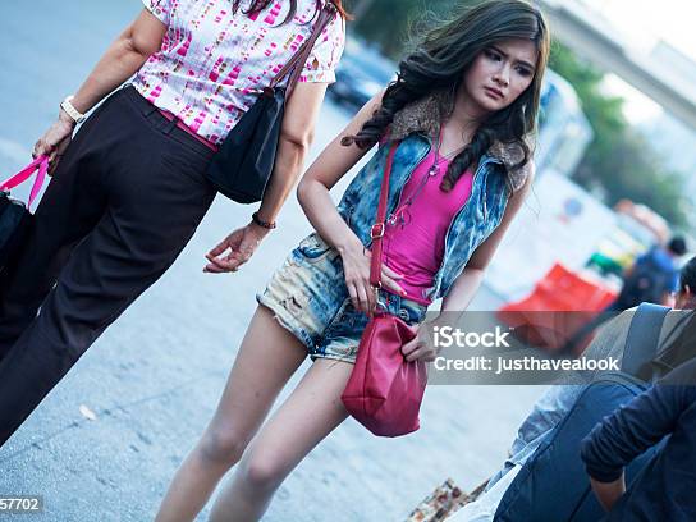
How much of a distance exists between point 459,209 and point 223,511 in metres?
1.18

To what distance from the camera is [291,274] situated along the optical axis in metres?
2.78

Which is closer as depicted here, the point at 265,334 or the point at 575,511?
the point at 575,511

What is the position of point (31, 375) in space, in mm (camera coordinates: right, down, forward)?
(-964, 349, 2701)

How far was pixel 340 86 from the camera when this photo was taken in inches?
881

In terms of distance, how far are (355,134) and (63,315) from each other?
3.47 feet

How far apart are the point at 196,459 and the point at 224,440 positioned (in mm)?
121

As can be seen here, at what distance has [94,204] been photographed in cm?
276

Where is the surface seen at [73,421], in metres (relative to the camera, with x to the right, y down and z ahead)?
(-1.16, 0.68, 3.76)

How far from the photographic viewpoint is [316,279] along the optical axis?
2.75 metres

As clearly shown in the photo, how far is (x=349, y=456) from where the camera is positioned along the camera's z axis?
16.2 feet

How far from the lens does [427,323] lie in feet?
8.84

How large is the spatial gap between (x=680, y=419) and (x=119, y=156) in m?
1.72

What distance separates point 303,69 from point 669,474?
163 cm

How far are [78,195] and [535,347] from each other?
197 centimetres

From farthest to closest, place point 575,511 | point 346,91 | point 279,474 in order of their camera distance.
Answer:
point 346,91 > point 279,474 > point 575,511

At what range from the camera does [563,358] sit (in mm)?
3059

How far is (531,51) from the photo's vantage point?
2705mm

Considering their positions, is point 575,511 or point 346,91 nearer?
point 575,511

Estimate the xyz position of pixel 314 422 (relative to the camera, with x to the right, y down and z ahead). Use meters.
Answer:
(-0.10, 0.48, 2.63)

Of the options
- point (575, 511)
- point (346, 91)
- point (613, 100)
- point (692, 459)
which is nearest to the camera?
point (692, 459)

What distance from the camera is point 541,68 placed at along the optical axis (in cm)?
276

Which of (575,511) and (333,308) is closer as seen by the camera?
(575,511)
